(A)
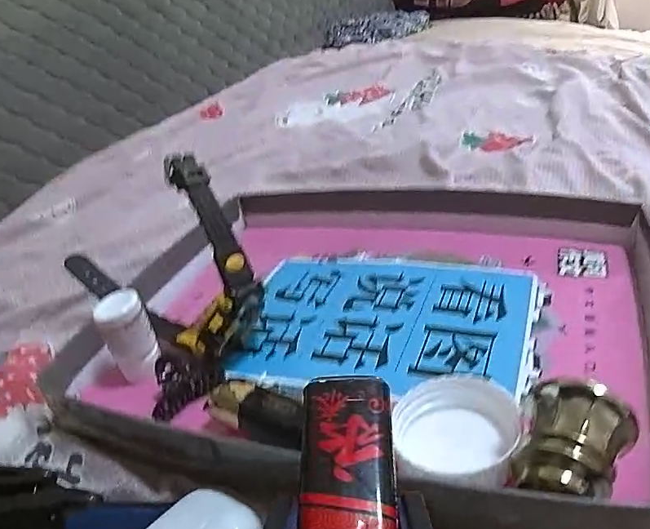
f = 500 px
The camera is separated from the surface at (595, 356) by 20.7 cm.
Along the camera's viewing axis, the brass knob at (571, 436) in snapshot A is 13.4 cm out.
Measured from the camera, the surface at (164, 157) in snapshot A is 63.7 cm away.
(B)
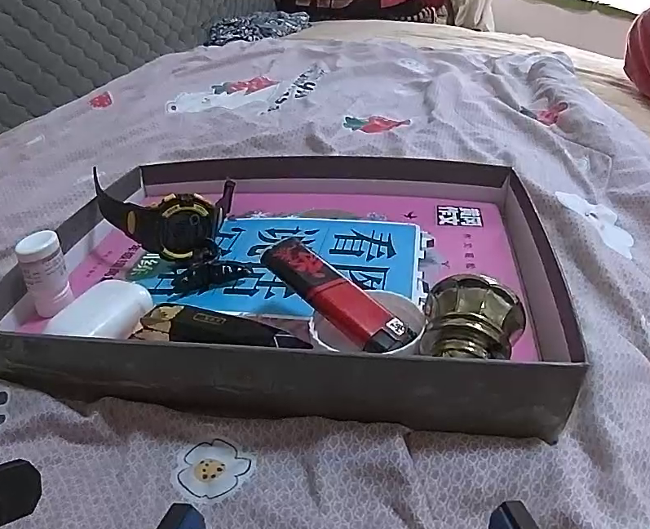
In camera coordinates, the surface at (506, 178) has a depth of 35.5 cm.
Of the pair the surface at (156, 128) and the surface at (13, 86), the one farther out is the surface at (13, 86).
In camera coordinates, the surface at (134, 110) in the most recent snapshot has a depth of 67.0 cm.
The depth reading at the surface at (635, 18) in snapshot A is 207.6 cm.
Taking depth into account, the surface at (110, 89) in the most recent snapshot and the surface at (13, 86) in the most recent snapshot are 19.5 cm apart.
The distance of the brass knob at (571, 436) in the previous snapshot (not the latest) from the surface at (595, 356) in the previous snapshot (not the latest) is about 8.9 cm.
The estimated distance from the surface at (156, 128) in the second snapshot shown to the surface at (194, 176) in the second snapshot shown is 23.3 cm.
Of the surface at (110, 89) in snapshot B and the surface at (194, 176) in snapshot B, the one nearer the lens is the surface at (194, 176) in snapshot B.
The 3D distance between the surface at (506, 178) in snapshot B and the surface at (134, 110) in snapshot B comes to 53.8 cm.
